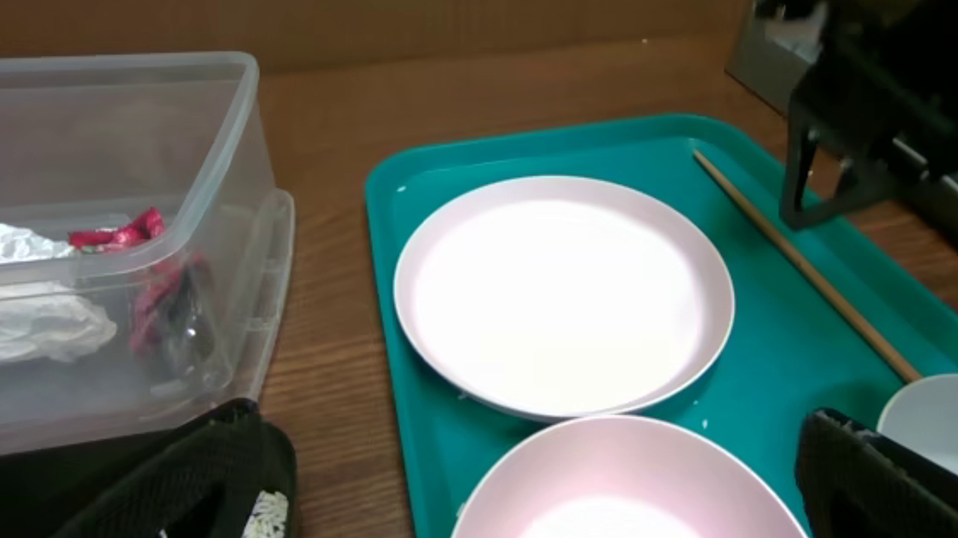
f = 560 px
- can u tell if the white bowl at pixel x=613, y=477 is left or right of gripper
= right
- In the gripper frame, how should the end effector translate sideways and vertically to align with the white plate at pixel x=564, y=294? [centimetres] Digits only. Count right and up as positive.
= [1.8, -10.0]
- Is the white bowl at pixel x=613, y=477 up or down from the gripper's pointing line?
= down
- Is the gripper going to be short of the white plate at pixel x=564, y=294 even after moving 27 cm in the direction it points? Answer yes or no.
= no
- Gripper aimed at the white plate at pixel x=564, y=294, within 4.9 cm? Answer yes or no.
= no
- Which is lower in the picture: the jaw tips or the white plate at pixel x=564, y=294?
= the jaw tips
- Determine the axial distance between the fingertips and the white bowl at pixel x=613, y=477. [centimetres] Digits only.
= 8.0
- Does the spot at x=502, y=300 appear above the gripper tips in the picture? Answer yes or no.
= yes
